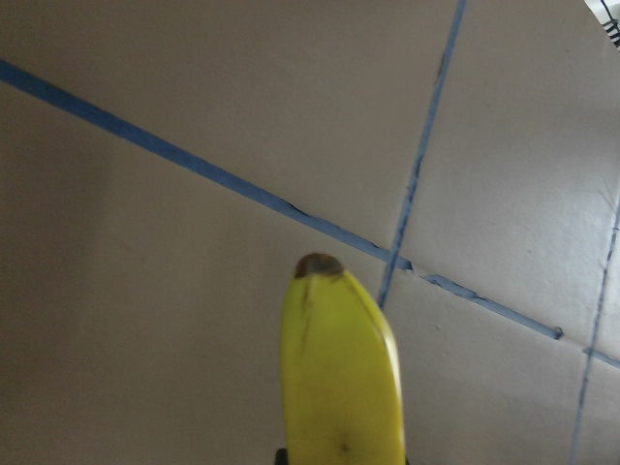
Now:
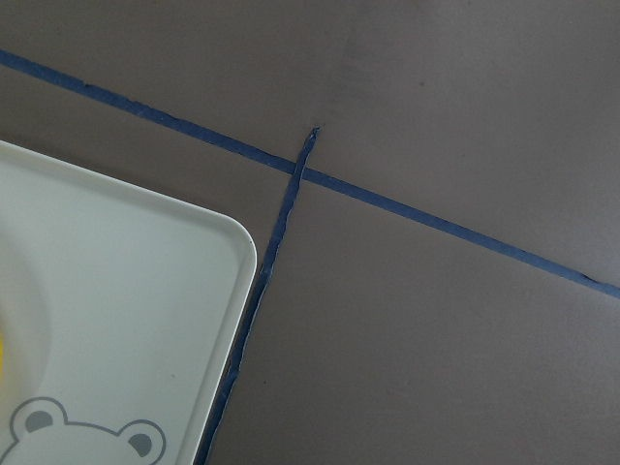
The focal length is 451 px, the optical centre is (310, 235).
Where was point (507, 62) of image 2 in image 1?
out of view
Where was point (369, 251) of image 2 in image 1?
out of view
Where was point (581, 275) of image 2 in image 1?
[286, 204]
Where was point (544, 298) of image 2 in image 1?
[232, 229]
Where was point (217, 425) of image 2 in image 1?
out of view
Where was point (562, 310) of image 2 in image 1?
[256, 246]
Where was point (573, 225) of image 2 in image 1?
[281, 137]
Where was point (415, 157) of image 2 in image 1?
out of view
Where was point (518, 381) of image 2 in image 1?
[183, 338]
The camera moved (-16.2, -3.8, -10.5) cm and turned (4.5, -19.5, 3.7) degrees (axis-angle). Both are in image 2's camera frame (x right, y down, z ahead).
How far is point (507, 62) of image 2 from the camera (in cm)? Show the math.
In image 1: out of view, so can't triangulate
Estimated depth ≈ 41.2 cm
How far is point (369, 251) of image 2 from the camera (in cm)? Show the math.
In image 1: out of view, so can't triangulate
Estimated depth ≈ 37.1 cm
